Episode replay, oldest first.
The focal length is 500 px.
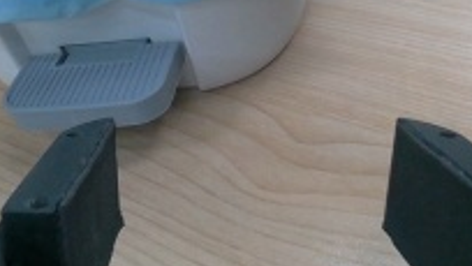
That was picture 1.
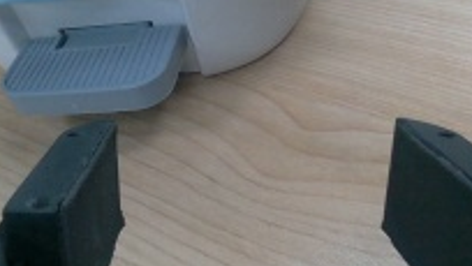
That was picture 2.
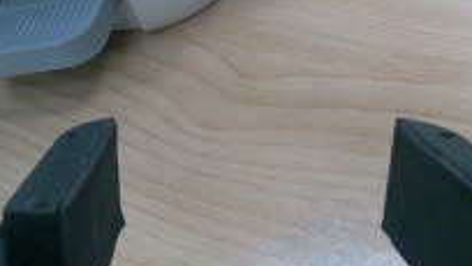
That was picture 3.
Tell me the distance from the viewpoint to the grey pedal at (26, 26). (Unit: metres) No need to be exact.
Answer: 0.17
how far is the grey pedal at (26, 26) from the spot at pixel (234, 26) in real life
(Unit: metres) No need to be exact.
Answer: 0.08
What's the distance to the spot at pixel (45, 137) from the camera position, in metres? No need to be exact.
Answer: 0.18
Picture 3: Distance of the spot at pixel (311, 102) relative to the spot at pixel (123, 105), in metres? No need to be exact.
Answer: 0.07
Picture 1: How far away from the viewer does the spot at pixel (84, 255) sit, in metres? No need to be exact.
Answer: 0.08
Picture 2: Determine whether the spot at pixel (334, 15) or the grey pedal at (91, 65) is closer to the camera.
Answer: grey pedal at (91, 65)
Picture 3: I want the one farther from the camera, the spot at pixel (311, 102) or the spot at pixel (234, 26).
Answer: spot at pixel (234, 26)
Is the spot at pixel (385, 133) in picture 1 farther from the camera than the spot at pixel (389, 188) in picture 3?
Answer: yes
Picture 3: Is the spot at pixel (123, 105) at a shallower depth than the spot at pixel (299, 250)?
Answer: no
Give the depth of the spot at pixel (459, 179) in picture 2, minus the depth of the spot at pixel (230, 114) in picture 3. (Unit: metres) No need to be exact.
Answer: -0.09
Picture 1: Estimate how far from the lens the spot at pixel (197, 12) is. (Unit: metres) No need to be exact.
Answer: 0.18
